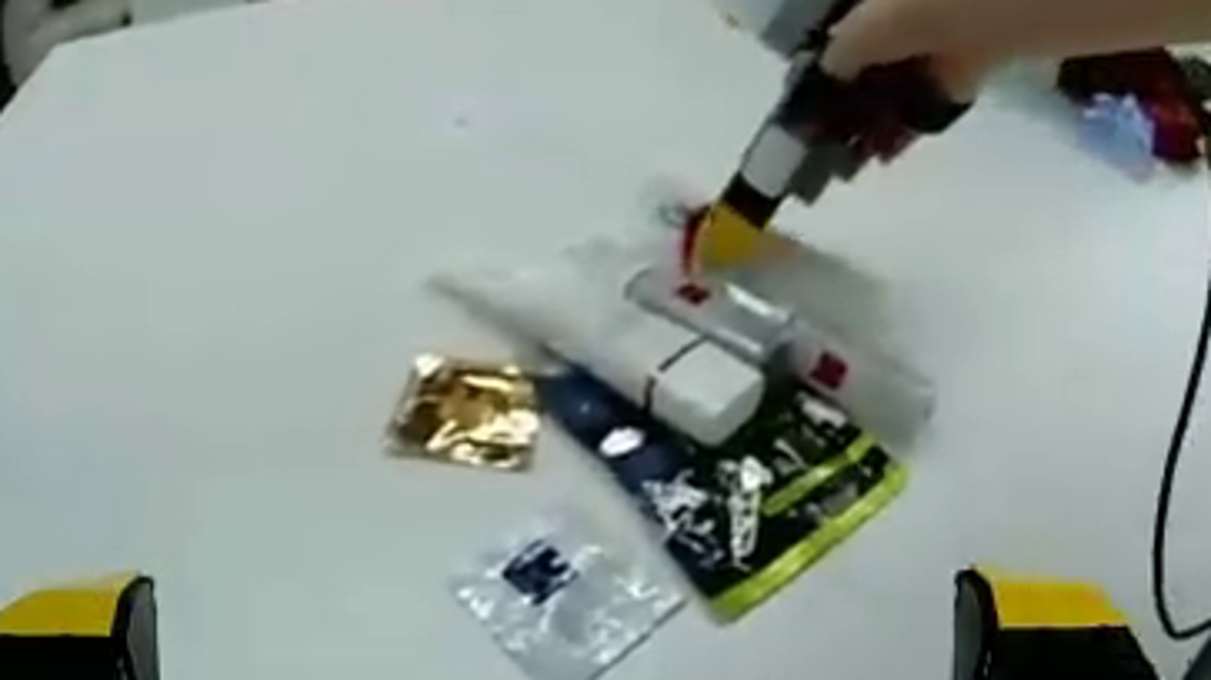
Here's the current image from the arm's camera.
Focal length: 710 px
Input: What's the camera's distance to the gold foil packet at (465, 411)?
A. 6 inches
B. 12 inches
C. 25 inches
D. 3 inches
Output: B. 12 inches
